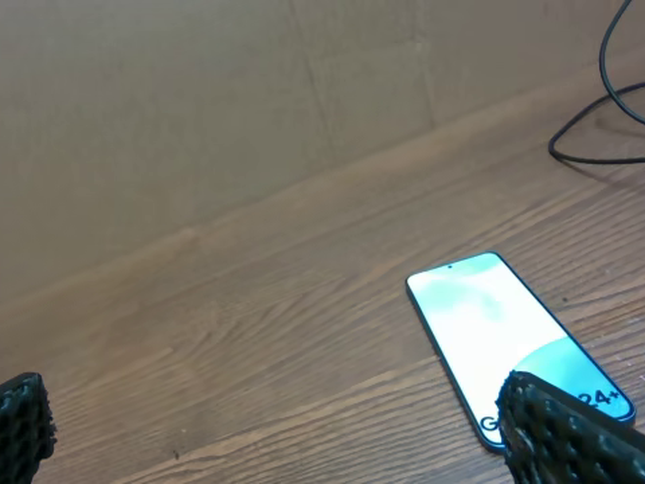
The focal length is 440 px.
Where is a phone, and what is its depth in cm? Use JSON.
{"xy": [496, 334], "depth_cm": 28.3}
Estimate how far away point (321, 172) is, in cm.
62.6
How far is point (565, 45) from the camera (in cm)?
60.1
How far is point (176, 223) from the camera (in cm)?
63.6
